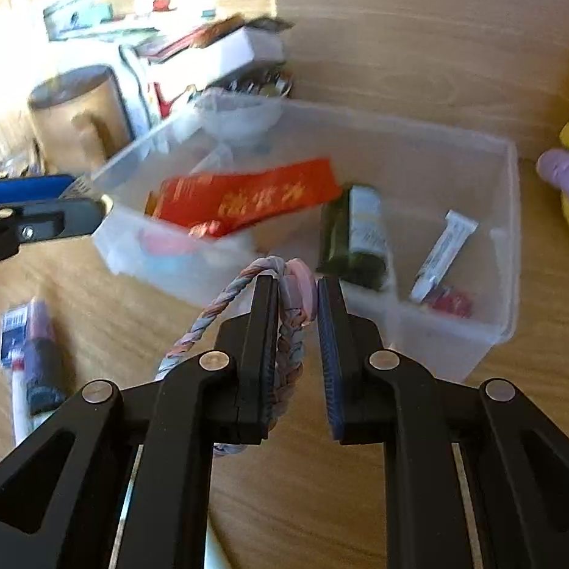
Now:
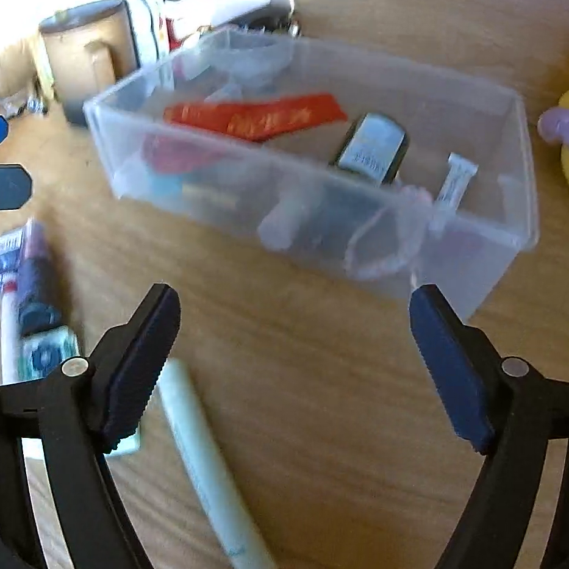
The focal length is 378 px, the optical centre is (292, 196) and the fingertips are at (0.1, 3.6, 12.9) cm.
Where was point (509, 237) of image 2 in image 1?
[482, 334]
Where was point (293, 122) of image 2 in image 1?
[285, 201]
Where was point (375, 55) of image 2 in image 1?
[363, 114]
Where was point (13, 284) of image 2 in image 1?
[20, 362]
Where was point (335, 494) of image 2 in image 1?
[319, 561]
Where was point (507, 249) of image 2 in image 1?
[481, 344]
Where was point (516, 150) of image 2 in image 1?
[506, 214]
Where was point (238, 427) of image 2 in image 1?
[229, 500]
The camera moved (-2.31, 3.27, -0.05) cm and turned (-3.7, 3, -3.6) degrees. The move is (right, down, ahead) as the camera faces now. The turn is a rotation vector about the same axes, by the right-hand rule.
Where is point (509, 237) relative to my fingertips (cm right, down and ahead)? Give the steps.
Match in image 1: (482, 334)
Lens distortion: too large to triangulate
Depth by eye ~ 13.5 cm
Right of the camera ~ 8.9 cm
Down from the camera ~ 1.7 cm
From the fingertips = (right, down, depth) - fingertips = (8.9, 1.7, 13.5) - (0.1, 3.6, 12.9) = (8.8, -1.9, 0.6) cm
Between the fingers? no
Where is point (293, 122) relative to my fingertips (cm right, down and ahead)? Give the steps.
Match in image 1: (285, 201)
Lens distortion: small
With the camera's turn undone = (285, 201) rotated by (3.7, -3, 3.6) degrees = (266, 175)
Parallax in y = 175 - 122 = 53 px
Pixels from centre = 175 - 196 = -21 px
Depth = (focal length * move down - pixels from centre * move ahead) / parallax = (378 * 3.27 - (-21) * (-0.05)) / 53 = (1236.06 - 1.05) / 53 = 1235.01 / 53 = 23.3 cm
Right of the camera = (x - centre x) * depth / focal length = (293 - 292) * 23.3 / 378 = 0.1 cm
Down from the camera = (y - centre y) * depth / focal length = (122 - 196) * 23.3 / 378 = -4.6 cm
From the fingertips = (right, down, depth) - fingertips = (0.1, -4.6, 23.3) - (0.1, 3.6, 12.9) = (0.0, -8.2, 10.4) cm
Between the fingers? no
